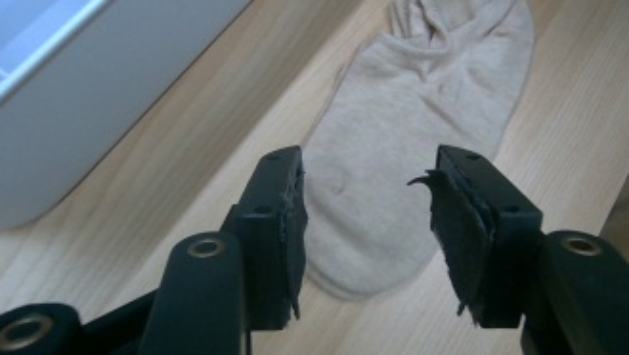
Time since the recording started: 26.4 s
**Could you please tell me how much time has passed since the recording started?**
26.4 s

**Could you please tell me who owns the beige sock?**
Sorry, the photo can't show that.

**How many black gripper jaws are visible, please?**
Two.

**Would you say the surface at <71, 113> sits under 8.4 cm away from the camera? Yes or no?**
No

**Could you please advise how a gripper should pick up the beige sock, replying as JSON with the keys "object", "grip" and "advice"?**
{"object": "beige sock", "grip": "gentle pinch", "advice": "Pinch a fold of the fabric, lift it slowly and avoid snagging the cloth."}

